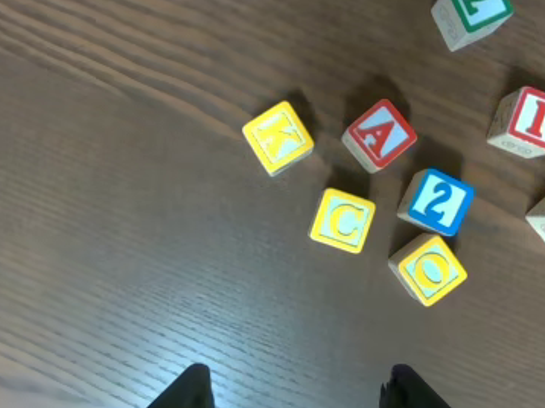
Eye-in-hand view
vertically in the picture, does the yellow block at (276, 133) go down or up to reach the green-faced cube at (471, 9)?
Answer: up
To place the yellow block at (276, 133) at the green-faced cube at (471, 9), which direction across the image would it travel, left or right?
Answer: right
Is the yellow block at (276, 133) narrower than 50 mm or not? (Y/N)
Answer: Y
